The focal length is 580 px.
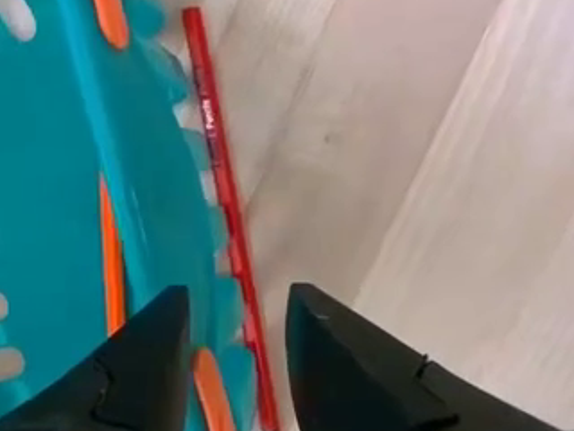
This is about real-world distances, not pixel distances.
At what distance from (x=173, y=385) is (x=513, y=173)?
0.500 feet

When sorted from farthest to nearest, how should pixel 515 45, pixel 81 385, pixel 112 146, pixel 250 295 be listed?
pixel 250 295
pixel 515 45
pixel 112 146
pixel 81 385

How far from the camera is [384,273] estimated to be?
208 mm

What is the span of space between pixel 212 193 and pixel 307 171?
3.5 centimetres

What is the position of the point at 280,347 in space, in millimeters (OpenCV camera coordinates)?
(-3, 49, 218)

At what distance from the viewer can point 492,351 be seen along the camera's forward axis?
0.205 m

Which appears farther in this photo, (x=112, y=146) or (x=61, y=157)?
(x=61, y=157)

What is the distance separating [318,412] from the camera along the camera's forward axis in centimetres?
8.7

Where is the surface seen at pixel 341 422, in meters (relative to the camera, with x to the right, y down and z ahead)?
(0.007, 0.027, 0.079)

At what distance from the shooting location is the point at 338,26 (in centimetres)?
20.1

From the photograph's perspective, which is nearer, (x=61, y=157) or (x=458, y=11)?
(x=458, y=11)

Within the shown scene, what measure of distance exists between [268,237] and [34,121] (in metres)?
0.108

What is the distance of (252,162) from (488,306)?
0.302ft

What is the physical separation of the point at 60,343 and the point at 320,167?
0.135 meters

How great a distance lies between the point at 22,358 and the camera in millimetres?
244

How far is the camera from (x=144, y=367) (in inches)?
2.74

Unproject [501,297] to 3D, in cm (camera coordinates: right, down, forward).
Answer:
(6.8, 2.6, 20.2)

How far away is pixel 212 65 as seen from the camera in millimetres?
210

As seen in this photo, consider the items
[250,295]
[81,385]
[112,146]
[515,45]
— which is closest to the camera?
[81,385]

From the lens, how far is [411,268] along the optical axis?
0.676 feet

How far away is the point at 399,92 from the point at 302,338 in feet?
0.417

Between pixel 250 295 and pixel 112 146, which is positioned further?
pixel 250 295

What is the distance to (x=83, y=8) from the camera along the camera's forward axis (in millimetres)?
109
